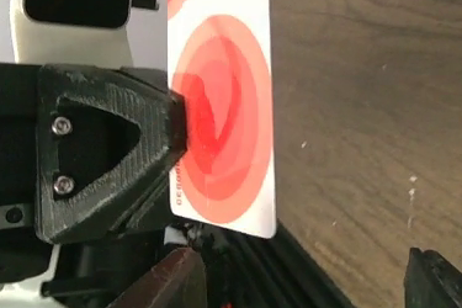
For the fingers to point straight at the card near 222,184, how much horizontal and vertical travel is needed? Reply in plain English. Needs 2.1 centimeters left and 0.2 centimeters up to point at the card near 222,184.
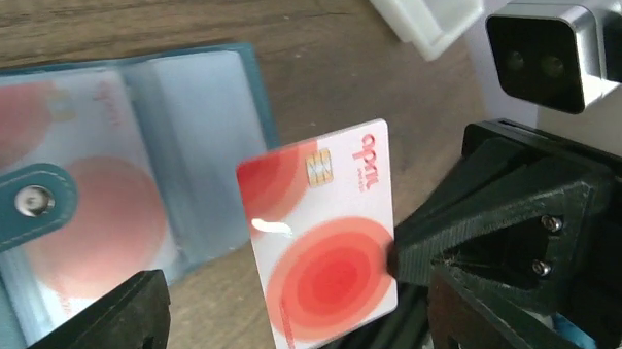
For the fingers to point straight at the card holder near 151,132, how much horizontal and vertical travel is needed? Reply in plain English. Needs 6.5 centimeters left and 0.2 centimeters up to point at the card holder.
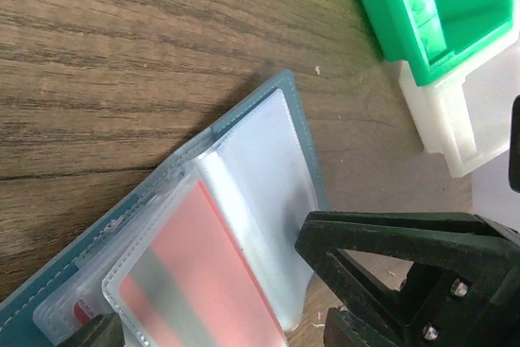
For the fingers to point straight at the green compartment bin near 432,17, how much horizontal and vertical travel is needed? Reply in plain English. Needs 13.8 centimeters right and 7.9 centimeters up to point at the green compartment bin.
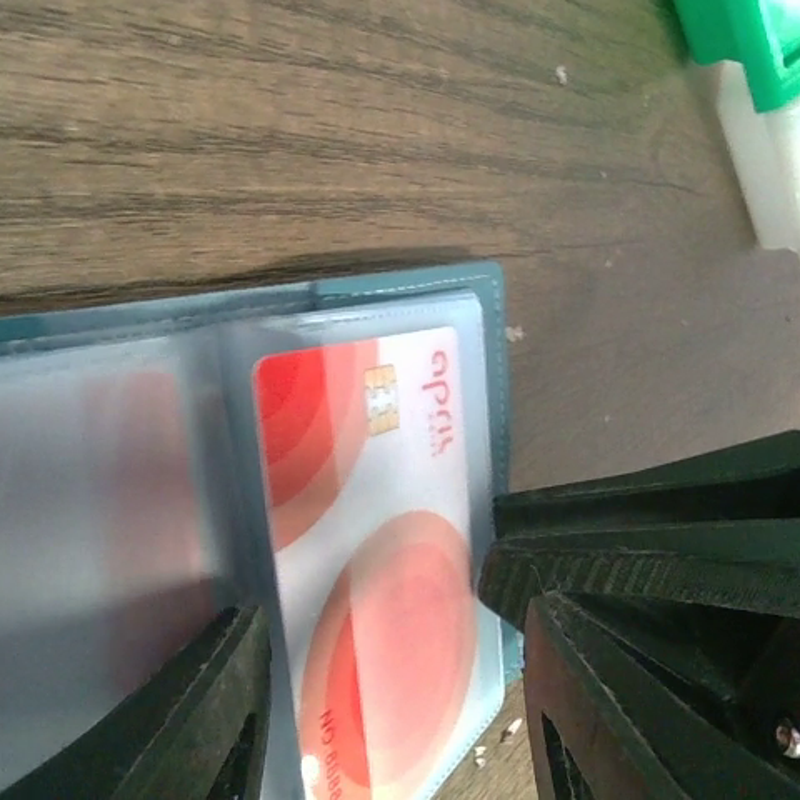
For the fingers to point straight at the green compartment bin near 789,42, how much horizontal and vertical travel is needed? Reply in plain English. Needs 13.6 centimeters right and 9.2 centimeters up to point at the green compartment bin.
